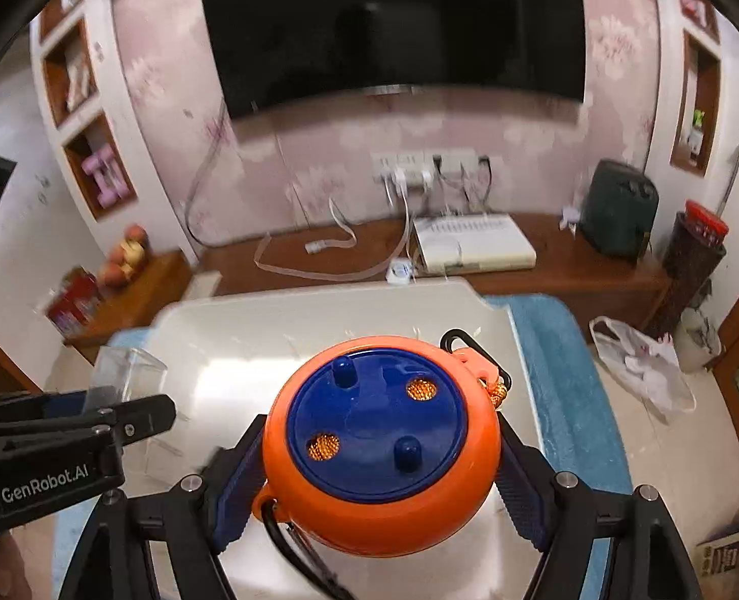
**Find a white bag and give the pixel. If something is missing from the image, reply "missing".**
(644, 366)

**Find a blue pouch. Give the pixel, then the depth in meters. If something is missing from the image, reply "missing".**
missing

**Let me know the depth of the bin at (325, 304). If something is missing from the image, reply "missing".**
approx. 0.253 metres

